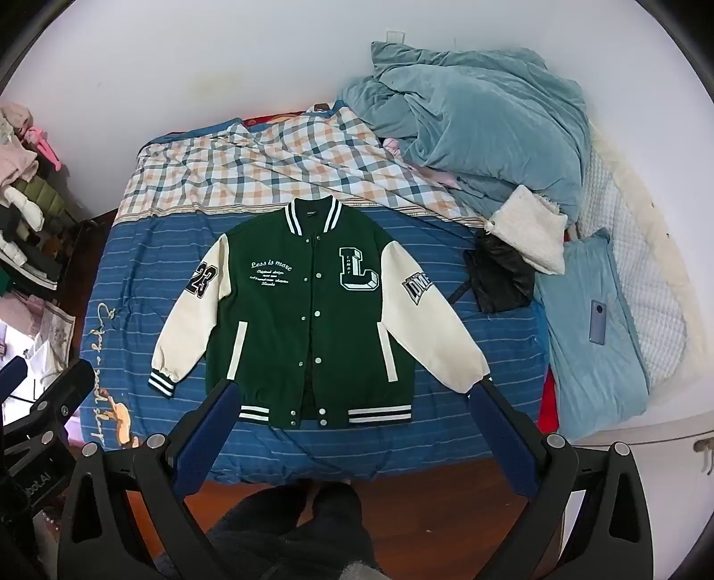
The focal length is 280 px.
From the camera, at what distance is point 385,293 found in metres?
0.576

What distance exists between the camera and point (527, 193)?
0.533 m

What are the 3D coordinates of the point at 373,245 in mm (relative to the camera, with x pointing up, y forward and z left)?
(132, 618, -51)

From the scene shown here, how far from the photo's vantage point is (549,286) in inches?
22.62

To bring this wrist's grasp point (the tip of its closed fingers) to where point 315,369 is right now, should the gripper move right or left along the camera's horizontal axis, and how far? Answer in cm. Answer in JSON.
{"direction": "left", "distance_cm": 6.6}

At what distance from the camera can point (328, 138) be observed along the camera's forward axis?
71.7 cm

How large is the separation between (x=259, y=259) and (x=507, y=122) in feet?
2.185

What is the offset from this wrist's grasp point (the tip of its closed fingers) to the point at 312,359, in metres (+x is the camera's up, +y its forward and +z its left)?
(-0.068, 0.385, 0.073)

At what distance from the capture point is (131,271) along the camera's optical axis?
0.571 metres

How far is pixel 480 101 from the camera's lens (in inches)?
18.34

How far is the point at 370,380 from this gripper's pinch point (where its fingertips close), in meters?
0.391

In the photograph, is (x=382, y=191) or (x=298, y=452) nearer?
(x=298, y=452)

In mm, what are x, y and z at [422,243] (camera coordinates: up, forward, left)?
(145, 639, -170)

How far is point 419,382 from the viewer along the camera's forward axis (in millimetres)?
510

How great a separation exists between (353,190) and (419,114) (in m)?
0.280

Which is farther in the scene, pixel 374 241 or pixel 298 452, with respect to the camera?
pixel 374 241

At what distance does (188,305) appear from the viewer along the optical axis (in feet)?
1.797

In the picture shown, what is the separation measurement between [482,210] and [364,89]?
1.729 ft

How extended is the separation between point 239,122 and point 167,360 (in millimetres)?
840

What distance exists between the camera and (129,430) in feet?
1.360

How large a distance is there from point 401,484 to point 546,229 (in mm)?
935

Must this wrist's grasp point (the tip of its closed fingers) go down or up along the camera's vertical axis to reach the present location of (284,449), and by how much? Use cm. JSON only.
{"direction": "down", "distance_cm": 22.2}

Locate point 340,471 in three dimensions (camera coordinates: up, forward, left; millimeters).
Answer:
(-308, 447, 19)

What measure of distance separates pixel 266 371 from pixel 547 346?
0.634 meters

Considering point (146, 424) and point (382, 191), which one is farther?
point (382, 191)
